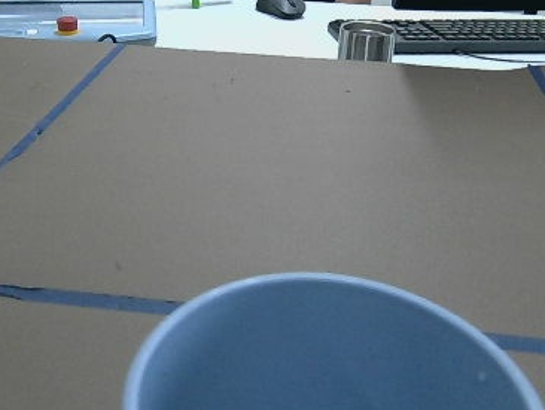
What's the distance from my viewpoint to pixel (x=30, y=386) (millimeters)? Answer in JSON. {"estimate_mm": 271}
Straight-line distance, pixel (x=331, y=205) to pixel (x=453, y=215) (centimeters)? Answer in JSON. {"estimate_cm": 7.1}
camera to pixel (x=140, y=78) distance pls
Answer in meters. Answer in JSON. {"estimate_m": 0.594}
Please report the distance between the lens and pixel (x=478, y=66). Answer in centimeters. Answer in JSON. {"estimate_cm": 101.6}
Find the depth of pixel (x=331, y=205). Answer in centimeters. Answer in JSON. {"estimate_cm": 41.4}
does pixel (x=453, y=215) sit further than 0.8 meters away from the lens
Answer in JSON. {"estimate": false}
